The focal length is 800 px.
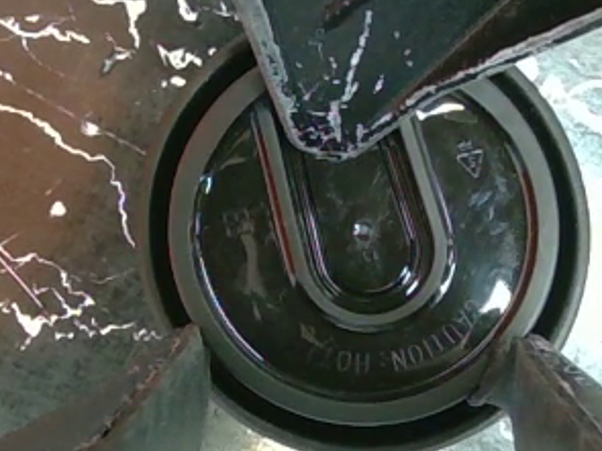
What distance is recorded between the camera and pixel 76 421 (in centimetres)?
9.9

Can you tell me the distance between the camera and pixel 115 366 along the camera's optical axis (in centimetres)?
25.6

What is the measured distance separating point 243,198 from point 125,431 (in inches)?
2.47

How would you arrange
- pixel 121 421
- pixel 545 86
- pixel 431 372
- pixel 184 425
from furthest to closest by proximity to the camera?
1. pixel 545 86
2. pixel 431 372
3. pixel 184 425
4. pixel 121 421

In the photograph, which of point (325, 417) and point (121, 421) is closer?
point (121, 421)

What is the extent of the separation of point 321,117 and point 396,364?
4.7 cm

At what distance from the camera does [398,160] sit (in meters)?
0.15

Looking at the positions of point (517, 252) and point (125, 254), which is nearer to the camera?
point (517, 252)

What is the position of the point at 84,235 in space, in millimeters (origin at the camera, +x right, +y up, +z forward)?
(-67, -3, 255)

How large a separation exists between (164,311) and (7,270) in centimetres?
11.5

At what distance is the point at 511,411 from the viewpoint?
0.14 metres

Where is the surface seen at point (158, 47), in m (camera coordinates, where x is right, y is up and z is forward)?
(-0.044, 0.055, 0.253)

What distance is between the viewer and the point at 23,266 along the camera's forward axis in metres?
0.26

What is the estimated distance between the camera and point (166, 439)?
0.361 ft

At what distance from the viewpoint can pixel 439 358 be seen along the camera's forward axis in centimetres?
14.6

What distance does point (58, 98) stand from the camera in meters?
0.26

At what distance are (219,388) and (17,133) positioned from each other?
14.0cm
